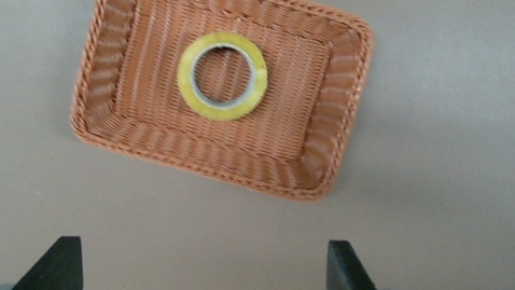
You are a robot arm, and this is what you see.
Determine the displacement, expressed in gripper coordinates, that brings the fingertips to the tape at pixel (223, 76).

Left by 0.2 cm, then up by 6.5 cm, then forward by 42.1 cm

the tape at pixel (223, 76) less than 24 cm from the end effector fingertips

No

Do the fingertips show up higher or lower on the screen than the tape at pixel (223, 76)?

Lower

